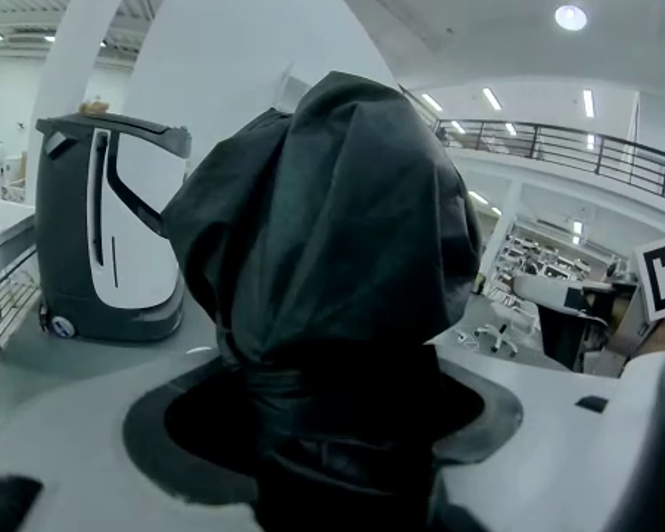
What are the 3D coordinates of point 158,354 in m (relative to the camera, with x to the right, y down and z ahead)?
(-0.866, 0.474, 0.931)

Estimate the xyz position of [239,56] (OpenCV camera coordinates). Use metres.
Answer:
(-0.862, -1.918, 1.429)

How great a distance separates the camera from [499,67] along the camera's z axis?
137.45 inches

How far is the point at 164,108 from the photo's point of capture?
1.381 m

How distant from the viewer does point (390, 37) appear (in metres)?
4.344

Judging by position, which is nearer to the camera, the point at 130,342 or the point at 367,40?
the point at 130,342

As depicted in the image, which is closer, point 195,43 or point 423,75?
point 195,43

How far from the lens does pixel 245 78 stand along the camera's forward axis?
1.562 m

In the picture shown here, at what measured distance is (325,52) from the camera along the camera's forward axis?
5.647 ft

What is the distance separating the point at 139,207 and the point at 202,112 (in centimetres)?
149.2

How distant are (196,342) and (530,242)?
528.9 centimetres

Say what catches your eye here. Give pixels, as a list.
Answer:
- umbrella (328,245)

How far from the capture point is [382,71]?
209.6 centimetres

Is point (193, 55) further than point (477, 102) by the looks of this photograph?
No

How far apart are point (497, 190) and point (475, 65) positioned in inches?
134.93

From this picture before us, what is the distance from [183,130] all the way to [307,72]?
67.65 inches

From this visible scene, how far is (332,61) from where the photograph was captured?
1.805 meters

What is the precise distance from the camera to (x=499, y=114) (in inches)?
197.44
